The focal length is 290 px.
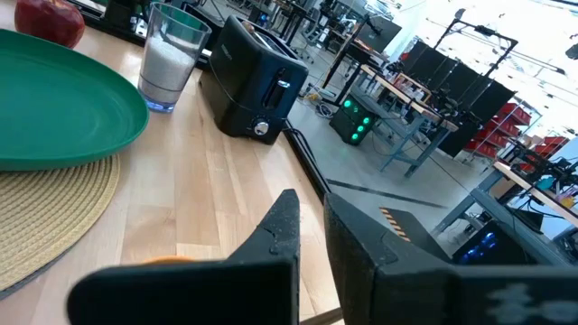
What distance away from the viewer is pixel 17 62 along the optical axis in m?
0.365

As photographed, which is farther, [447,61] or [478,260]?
[447,61]

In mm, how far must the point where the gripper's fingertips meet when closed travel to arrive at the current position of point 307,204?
363

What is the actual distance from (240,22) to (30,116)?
385 millimetres

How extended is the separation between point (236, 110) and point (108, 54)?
27.2 centimetres

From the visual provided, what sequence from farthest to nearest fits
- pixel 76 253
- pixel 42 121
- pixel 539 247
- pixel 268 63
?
pixel 539 247 → pixel 268 63 → pixel 42 121 → pixel 76 253

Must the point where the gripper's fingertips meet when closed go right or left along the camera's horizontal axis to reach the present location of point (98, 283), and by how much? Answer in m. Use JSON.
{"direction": "left", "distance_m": 0.033}

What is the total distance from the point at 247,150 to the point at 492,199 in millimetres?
2954

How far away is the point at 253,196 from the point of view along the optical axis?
0.415 metres

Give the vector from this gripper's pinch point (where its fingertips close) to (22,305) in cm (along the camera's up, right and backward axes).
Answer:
(-7.5, -18.2, -8.2)

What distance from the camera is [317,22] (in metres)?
4.648

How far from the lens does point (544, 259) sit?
2148mm

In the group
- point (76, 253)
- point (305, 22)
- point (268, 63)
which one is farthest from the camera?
point (305, 22)

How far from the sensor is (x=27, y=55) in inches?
14.86

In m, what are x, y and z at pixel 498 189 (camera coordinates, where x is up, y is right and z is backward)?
(-0.260, 2.042, -2.814)

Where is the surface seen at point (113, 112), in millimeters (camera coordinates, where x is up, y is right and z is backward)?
(63, -221, -375)

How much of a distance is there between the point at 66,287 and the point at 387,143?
3.604m

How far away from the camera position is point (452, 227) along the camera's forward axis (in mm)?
2955

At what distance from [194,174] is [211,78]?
26.9 cm

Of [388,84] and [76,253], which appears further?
[388,84]

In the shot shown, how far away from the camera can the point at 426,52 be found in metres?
3.343

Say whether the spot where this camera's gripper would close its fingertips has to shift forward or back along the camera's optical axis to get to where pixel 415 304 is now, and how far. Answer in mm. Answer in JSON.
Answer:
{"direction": "back", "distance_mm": 61}

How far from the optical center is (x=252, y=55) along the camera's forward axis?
481 millimetres

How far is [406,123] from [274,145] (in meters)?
3.182

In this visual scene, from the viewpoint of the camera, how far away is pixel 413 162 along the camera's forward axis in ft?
10.940

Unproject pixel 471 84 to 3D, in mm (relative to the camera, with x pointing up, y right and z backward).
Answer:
(830, 1979, -3129)
